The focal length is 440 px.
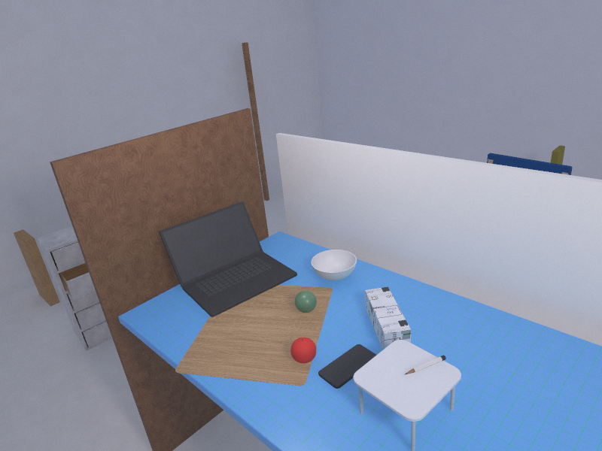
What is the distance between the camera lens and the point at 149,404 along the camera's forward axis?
1756 millimetres

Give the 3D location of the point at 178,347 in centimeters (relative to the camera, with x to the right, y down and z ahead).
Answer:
(-35.7, 35.7, 129.2)

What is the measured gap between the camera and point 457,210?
1.347 metres

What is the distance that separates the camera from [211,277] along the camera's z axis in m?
1.602

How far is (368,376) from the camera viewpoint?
0.976 m

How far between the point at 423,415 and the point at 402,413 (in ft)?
0.133

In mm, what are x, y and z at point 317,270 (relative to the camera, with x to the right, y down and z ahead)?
(57, 154, 1494)

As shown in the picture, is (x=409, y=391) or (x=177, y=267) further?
(x=177, y=267)

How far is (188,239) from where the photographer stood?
1.607 metres

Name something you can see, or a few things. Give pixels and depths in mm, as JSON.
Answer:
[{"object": "box", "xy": [386, 316], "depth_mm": 1218}, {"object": "pencil", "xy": [427, 364], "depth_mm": 977}, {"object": "bowl", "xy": [334, 264], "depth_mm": 1604}, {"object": "phone", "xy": [346, 366], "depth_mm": 1148}]

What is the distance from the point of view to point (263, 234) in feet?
6.531

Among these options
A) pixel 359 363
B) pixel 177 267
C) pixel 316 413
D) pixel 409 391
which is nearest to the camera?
pixel 409 391

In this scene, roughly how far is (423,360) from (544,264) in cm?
49.4

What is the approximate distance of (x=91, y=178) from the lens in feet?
4.544

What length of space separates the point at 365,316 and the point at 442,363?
1.228ft

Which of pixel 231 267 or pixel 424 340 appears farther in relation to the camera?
pixel 231 267

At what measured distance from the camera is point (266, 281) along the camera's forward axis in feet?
5.070

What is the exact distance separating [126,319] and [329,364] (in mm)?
706
